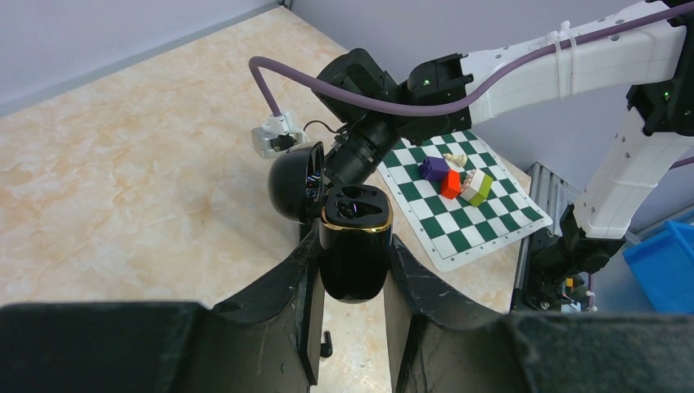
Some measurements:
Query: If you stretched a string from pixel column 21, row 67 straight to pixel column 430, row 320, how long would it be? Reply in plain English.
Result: The segment joining pixel column 21, row 67 and pixel column 430, row 320 has a length of 59.7 cm.
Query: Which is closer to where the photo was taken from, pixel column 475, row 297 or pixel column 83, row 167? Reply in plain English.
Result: From the camera's viewpoint, the closer of pixel column 475, row 297 and pixel column 83, row 167 is pixel column 83, row 167.
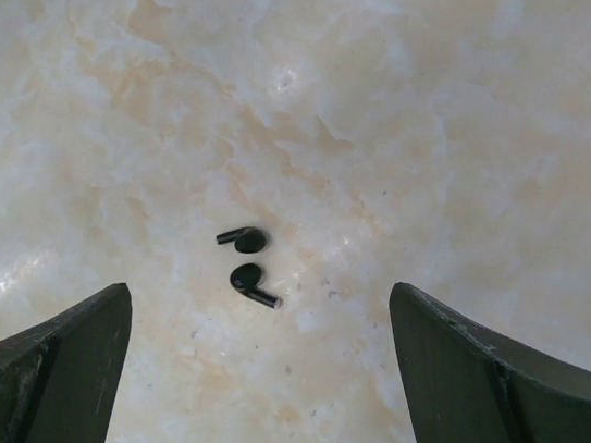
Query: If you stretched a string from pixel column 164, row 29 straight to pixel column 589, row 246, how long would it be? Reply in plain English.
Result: The segment joining pixel column 164, row 29 and pixel column 589, row 246 has a length of 27.0 cm.
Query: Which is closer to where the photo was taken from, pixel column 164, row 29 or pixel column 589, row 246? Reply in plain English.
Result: From the camera's viewpoint, the closer of pixel column 164, row 29 and pixel column 589, row 246 is pixel column 589, row 246.
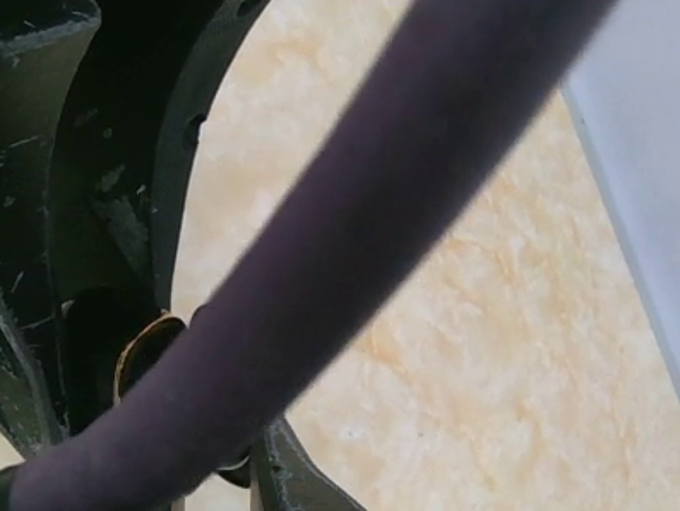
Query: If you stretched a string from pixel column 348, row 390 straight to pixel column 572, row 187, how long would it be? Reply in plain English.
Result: The segment joining pixel column 348, row 390 and pixel column 572, row 187 has a length of 26.0 cm.
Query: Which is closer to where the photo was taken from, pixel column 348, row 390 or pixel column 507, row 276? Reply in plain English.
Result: From the camera's viewpoint, the closer of pixel column 348, row 390 and pixel column 507, row 276 is pixel column 348, row 390.
